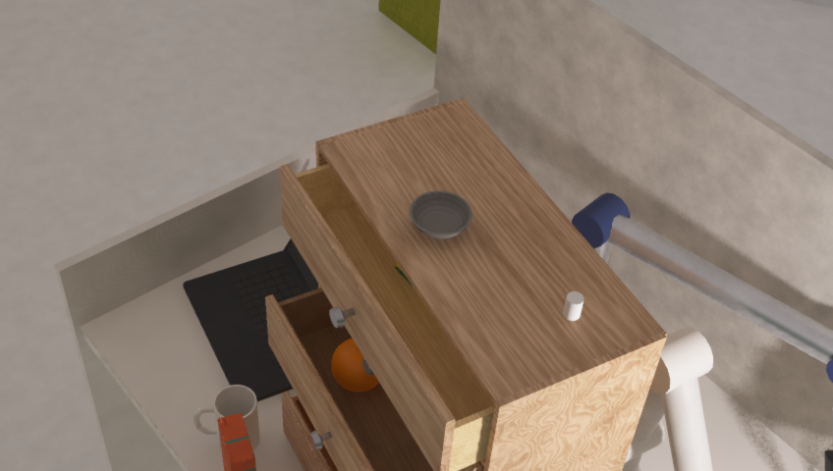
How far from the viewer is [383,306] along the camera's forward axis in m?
1.472

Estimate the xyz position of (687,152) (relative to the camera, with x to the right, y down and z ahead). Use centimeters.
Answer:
(45.3, -13.9, 185.4)

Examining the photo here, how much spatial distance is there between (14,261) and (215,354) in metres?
1.606

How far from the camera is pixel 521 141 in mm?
2214

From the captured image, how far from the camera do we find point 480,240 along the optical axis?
1.395 m

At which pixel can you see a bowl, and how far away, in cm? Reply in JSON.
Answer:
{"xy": [440, 214], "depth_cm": 141.9}

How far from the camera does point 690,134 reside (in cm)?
183.1

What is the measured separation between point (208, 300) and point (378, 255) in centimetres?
68.6

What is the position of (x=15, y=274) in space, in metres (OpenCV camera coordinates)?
(-1.215, 0.117, 3.351)

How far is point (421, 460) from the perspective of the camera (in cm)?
160.1

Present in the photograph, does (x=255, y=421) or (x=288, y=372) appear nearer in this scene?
(x=288, y=372)

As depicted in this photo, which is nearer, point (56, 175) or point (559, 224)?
point (559, 224)

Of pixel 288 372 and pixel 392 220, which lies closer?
pixel 392 220

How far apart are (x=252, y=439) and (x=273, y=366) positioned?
0.176 m

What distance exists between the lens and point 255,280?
216.2cm

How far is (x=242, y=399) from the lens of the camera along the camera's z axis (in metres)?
1.892

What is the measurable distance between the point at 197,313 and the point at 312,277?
0.228 m

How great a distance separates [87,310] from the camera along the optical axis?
2.064 m
